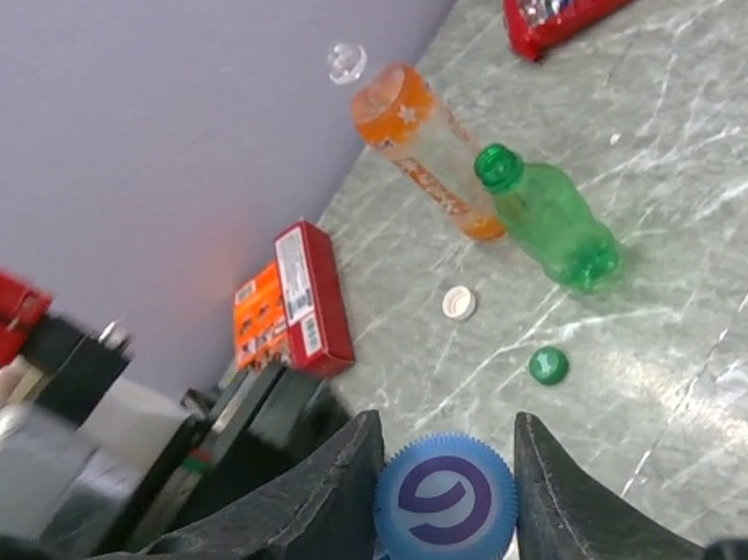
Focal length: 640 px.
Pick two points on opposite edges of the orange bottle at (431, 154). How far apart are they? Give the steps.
True span ≈ 20.8 cm
Endpoints: (340, 44), (498, 235)
Span in the image = √((498 - 340)² + (235 - 44)²) = 248 px
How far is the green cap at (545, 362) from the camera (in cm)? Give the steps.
True span ≈ 3.1 cm
Endpoints: (535, 352), (563, 380)
Span in the image = √((563 - 535)² + (380 - 352)²) = 40 px
Depth = focal length · true span / span in the image = 640 · 3.1 / 40 = 49.6 cm
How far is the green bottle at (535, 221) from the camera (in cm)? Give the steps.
True span ≈ 5.7 cm
Endpoints: (512, 239), (577, 190)
Span in the image = √((577 - 512)² + (239 - 190)²) = 81 px
Depth = focal length · true span / span in the image = 640 · 5.7 / 81 = 45.0 cm
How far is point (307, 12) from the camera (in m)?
0.705
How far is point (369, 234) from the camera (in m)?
0.716
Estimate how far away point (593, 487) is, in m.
0.097
